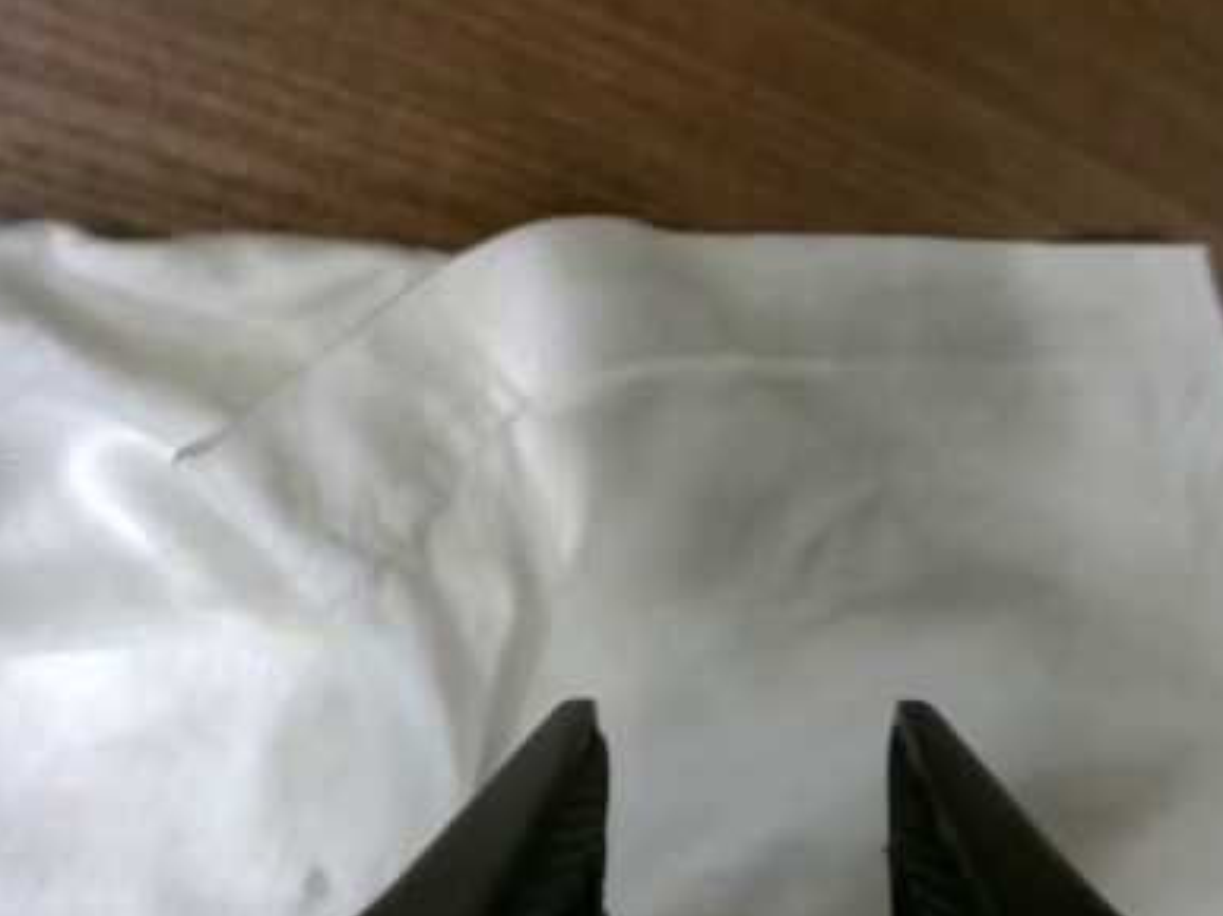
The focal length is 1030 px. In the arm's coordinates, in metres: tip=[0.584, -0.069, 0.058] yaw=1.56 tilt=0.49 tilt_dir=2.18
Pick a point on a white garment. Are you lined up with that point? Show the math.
White garment: pixel (223, 508)
Going straight down, the gripper lands at: (587, 552)
Gap right in the picture ≈ -0.046 m
Gap up in the picture ≈ 0.013 m
Picture right, in the arm's axes = (cos(yaw), sin(yaw)) = (cos(1.56), sin(1.56)) = (0.011, 1.000)
Picture up, in the arm's axes = (-sin(yaw), cos(yaw)) = (-1.000, 0.011)
Move = gap right × picture right + gap up × picture up = -0.046 × (0.011, 1.000) + 0.013 × (-1.000, 0.011) = (-0.014, -0.046) m
Goal = tip + move = (0.584, -0.069) + (-0.014, -0.046) = (0.570, -0.115) m
Distance to move = √((-0.014)² + (-0.046)²) = 0.048 m
Lined up (within 0.02 m)? 0.048 ≥ 0.02, so no
